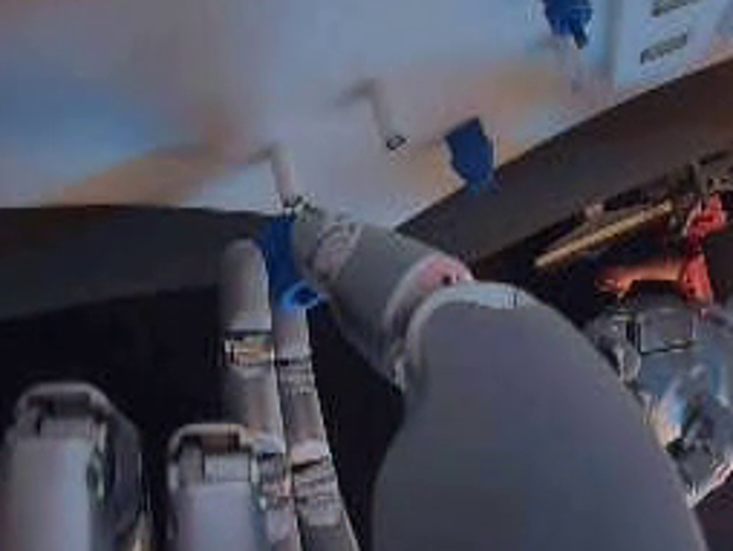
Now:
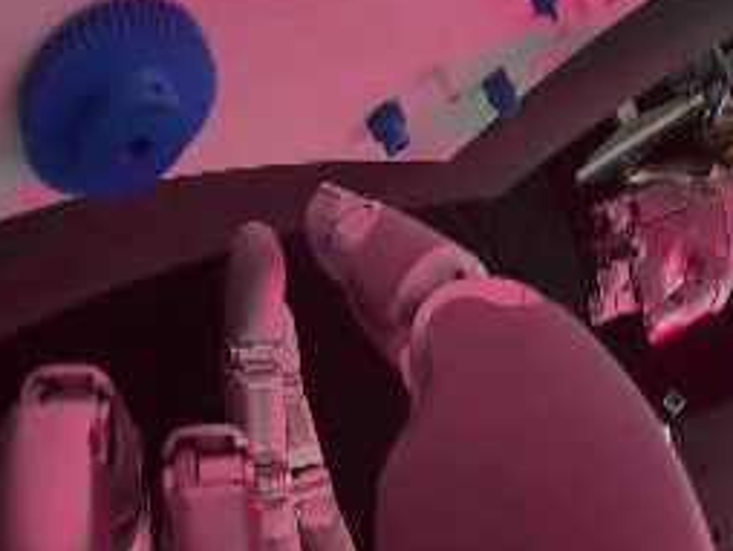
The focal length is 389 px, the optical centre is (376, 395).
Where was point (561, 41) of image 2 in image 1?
[567, 99]
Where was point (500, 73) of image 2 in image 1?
[475, 125]
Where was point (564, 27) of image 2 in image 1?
[581, 73]
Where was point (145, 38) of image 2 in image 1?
moved
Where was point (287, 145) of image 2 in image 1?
[106, 178]
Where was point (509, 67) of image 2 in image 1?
[488, 119]
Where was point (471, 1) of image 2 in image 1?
out of view
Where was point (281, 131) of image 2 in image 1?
[84, 154]
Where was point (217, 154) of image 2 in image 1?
out of view
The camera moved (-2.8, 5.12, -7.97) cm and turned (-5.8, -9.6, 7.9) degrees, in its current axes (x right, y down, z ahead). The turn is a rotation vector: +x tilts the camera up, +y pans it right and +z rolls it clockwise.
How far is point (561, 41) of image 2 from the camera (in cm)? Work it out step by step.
Same point in image 1: (567, 99)
Lens distortion: too large to triangulate
Depth ≈ 21.4 cm
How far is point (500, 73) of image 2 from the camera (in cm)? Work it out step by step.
Same point in image 1: (475, 125)
Lens distortion: too large to triangulate
Depth ≈ 21.9 cm
